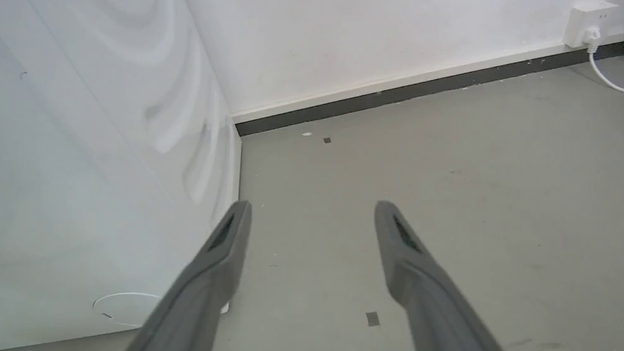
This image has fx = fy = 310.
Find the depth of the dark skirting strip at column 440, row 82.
81.1 cm

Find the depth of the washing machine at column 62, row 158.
23.9 cm

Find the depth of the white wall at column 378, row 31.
71.5 cm

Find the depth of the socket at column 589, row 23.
73.3 cm

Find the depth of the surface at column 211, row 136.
58.4 cm

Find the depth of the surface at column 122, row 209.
28.4 cm

